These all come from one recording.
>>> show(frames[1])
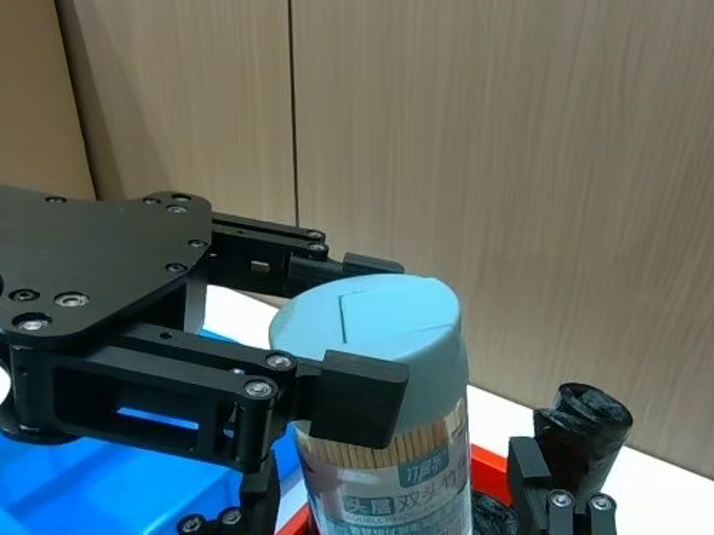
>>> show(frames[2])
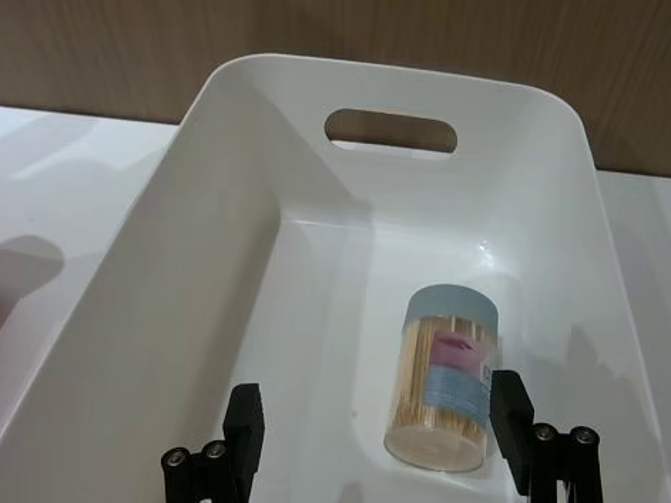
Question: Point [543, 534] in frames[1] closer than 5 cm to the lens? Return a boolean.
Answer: false

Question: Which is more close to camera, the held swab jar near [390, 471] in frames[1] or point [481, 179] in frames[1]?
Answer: the held swab jar near [390, 471] in frames[1]

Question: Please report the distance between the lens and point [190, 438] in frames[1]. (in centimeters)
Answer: about 12.6 cm

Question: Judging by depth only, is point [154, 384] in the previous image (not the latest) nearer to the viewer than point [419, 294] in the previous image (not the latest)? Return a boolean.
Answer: true

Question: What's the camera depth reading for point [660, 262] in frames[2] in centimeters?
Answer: about 36.9 cm

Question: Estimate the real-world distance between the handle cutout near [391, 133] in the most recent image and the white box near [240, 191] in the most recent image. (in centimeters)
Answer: about 14.9 cm

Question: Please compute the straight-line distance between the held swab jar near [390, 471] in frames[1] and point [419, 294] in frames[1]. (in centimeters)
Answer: about 4.5 cm

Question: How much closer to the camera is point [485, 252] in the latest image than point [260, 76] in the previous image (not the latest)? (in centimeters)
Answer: 28.2 cm

